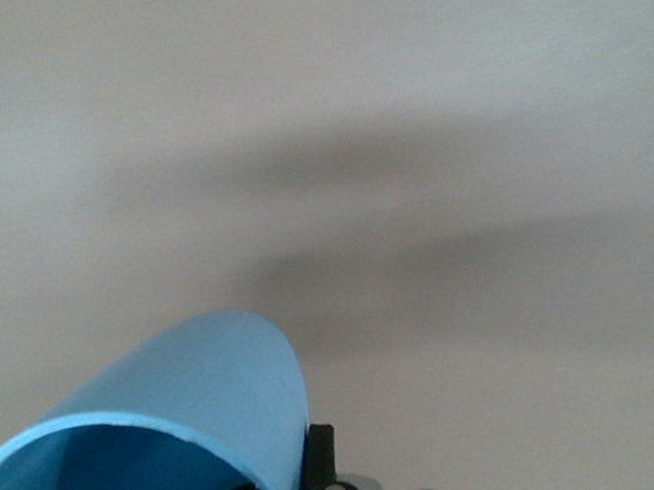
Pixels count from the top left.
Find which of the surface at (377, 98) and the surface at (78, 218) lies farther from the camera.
The surface at (78, 218).
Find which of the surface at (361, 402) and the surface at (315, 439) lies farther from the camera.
The surface at (361, 402).
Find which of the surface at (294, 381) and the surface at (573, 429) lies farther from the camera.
The surface at (573, 429).
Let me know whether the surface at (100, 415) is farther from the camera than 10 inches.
No.
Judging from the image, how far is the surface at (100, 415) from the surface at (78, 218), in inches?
8.8 inches.
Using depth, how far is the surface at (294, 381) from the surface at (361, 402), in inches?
5.6 inches.
